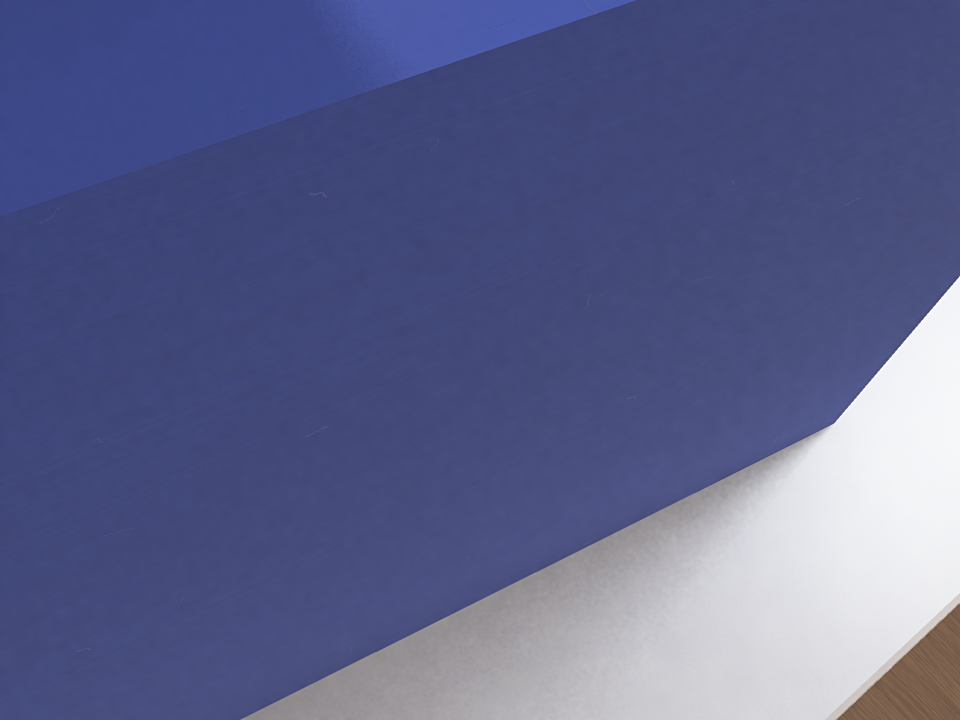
Input: What depth would a depth sensor at the camera report for point x=296, y=345? No need to be exact. Use a full sentence.
Output: Point x=296, y=345 lies at roughly 518 millimetres from the camera.
Input: From this vantage point, how far off is point x=113, y=267? No need to be exact. Use a full sentence.
Output: The z-distance from the camera to point x=113, y=267 is 440 millimetres.
Input: how far away is point x=877, y=334 from point x=443, y=529
No need to be exact. Use a full sentence.
Output: The distance separating point x=443, y=529 and point x=877, y=334 is roughly 175 millimetres.
Input: From where this photo was taken, how far away is point x=392, y=541? No need to be exact. Use a full sentence.
Output: From the lens, point x=392, y=541 is about 669 millimetres away.
Input: Compared with point x=877, y=334, is point x=443, y=529 farther from the camera?
Output: No.
